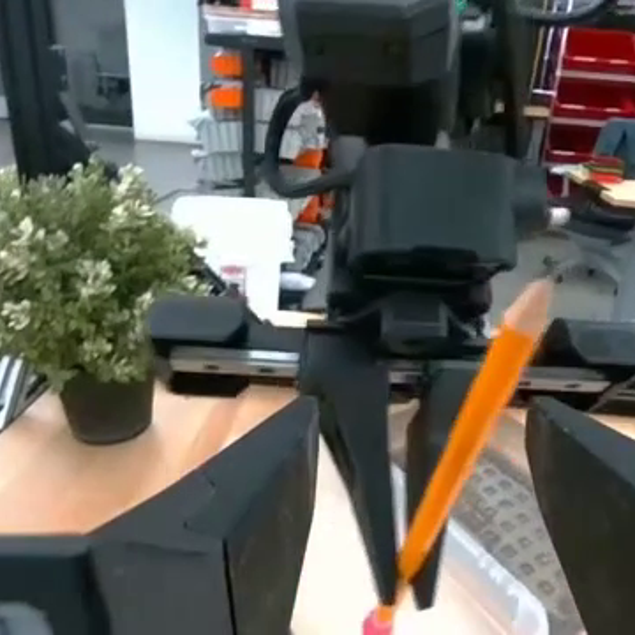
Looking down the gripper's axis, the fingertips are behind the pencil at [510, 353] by 1.5 cm.
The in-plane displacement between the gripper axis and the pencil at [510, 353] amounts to 2.0 cm right and 0.7 cm up.
